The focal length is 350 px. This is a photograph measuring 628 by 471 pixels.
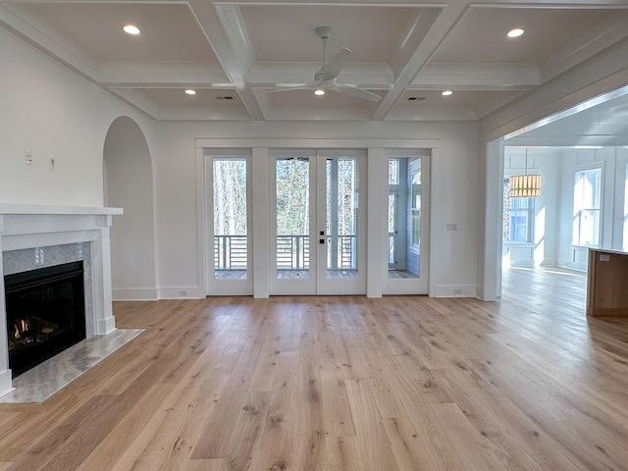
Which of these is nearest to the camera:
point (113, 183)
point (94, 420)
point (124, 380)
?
point (94, 420)

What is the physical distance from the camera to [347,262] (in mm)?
5809

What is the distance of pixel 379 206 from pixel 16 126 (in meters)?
4.48

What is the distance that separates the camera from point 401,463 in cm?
185

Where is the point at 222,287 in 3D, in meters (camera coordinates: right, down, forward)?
(-1.51, 0.85, 5.75)

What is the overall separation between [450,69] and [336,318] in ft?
10.7

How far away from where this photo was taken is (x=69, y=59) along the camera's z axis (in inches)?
131

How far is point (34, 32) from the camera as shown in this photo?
114 inches

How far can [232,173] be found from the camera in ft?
18.7

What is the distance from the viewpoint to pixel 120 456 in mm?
1916

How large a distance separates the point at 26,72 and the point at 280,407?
3438mm

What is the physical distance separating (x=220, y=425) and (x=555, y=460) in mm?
1916

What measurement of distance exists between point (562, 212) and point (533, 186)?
6.33 ft

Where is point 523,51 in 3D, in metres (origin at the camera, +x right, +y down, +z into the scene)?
(2.17, -1.91, 3.62)

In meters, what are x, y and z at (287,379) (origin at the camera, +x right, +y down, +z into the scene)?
(-0.22, 1.16, 2.81)

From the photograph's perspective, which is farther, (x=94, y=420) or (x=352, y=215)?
(x=352, y=215)

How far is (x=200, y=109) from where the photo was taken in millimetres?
5332

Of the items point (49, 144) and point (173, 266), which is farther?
point (173, 266)

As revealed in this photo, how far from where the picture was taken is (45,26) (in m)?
2.99

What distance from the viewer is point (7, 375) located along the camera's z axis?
2.60m

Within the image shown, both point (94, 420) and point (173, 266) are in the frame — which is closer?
point (94, 420)

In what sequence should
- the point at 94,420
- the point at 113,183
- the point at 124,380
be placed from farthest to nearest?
the point at 113,183 → the point at 124,380 → the point at 94,420

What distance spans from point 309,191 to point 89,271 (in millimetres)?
3221
